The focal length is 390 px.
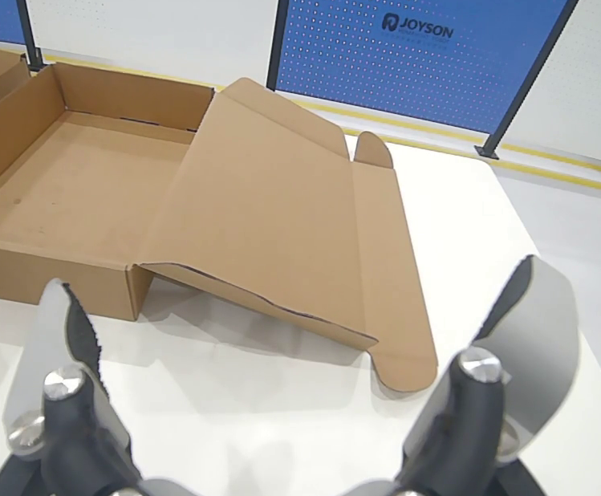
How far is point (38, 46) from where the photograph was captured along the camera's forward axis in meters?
2.27

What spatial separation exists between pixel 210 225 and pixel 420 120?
8.271ft

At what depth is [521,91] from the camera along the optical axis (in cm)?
236.3

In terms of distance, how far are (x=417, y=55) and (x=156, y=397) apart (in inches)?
96.97

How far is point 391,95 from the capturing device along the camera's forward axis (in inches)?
96.24

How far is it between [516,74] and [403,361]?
8.347 ft

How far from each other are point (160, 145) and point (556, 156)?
9.724ft

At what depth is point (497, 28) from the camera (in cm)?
214.1

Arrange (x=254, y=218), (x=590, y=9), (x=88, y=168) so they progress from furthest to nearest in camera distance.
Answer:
(x=590, y=9) > (x=88, y=168) > (x=254, y=218)

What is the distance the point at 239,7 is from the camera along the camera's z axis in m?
2.12

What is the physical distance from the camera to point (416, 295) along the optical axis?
0.39 metres

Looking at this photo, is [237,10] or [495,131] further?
[495,131]

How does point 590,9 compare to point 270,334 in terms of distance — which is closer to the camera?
point 270,334

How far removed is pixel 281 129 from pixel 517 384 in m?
0.46

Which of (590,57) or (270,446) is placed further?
(590,57)

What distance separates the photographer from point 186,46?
2.27 metres

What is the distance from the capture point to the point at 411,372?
32.3 cm

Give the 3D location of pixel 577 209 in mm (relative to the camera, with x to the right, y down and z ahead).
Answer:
(1595, -223, 2271)

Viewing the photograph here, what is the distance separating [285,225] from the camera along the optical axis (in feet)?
1.23

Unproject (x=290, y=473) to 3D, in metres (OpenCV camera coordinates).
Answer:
(-0.006, 0.154, 0.254)

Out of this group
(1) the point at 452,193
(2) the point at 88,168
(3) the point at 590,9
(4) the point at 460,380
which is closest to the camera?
(4) the point at 460,380

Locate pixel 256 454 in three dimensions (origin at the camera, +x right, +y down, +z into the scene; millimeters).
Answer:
(-30, 144, 258)

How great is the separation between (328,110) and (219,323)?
2379 millimetres
